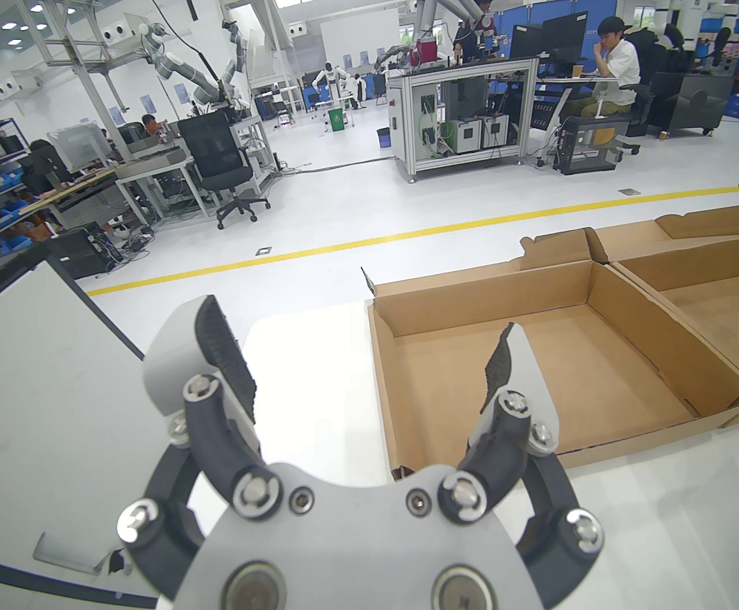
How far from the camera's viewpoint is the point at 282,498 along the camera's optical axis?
5.8 cm

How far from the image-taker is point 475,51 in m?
2.773

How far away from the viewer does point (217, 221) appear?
10.101 feet

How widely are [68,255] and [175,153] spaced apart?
4.904ft

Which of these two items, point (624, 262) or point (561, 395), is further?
point (624, 262)

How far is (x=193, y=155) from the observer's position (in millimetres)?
2708

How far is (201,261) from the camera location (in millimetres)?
2403

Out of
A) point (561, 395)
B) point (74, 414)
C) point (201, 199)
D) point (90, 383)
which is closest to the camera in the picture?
point (561, 395)

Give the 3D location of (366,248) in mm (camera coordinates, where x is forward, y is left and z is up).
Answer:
(2053, -46, 452)

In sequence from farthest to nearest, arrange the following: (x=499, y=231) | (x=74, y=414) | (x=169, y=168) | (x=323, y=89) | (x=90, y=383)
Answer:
1. (x=323, y=89)
2. (x=169, y=168)
3. (x=499, y=231)
4. (x=90, y=383)
5. (x=74, y=414)

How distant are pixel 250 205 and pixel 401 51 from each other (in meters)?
2.539

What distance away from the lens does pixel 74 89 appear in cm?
310.9

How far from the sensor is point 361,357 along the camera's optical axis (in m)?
0.401

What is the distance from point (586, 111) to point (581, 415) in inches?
136.34

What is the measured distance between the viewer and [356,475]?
0.282 meters

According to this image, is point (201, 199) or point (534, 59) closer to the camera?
point (534, 59)

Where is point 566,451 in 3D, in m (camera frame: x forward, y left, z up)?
(0.252, -0.197, -0.136)

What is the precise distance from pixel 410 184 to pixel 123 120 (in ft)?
13.939

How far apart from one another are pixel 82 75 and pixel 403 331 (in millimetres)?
4830

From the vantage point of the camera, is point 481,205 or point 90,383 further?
point 481,205

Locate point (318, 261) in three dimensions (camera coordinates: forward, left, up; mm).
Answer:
(2032, 302, 350)

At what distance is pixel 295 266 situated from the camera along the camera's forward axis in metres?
2.042

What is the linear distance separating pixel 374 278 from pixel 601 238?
1.271m
